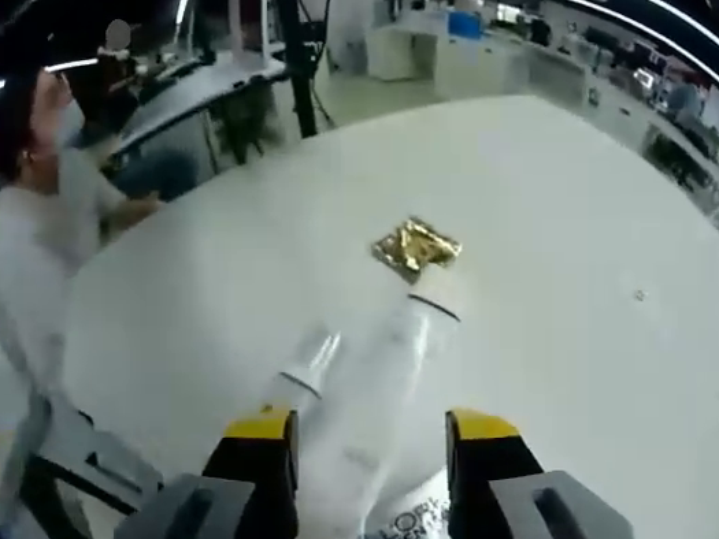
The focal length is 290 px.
What's the camera's distance to the gold cap at (419,246), in inches? Round it. Number only.
=> 10
Distance of point (360,99) from the lens, in inches? Round it. Number only.
=> 97
Estimate the real-world distance between point (360,99) and the gold cap at (419,246). [inches] Round it. Number only.
=> 108
Which is the closer of the two, point (271,185) or point (547,307)?
=> point (547,307)
How far is point (158,467) from where the picture was taken, in inches? Round it. Number only.
=> 6
Can you tell how far point (193,267) is from the camera, in inches? Round it. Number only.
=> 11
I want to know how far point (244,85) is from the camera. [inches] Round it. Number only.
=> 12
